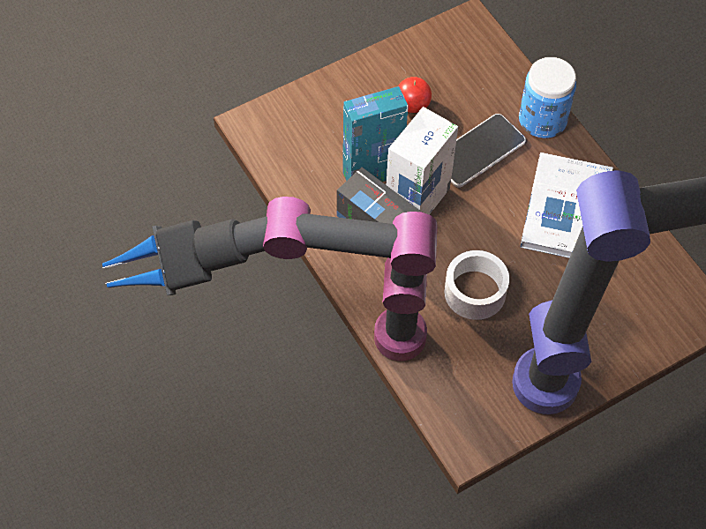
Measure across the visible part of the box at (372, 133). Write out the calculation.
Actual size ≈ 8.9 cm
Edges: (344, 133), (400, 134)
Size in pixels = √((400 − 344)² + (134 − 133)²) = 56 px
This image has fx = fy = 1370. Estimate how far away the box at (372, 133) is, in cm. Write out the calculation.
Distance from the camera = focal length × actual size / size in pixels = 1370 × 8.9 / 56 = 217.7 cm
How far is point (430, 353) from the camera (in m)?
2.07
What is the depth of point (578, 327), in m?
1.83
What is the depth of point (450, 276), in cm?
208.6
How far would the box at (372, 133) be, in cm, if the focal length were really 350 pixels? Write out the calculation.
Distance from the camera = focal length × actual size / size in pixels = 350 × 8.9 / 56 = 55.6 cm
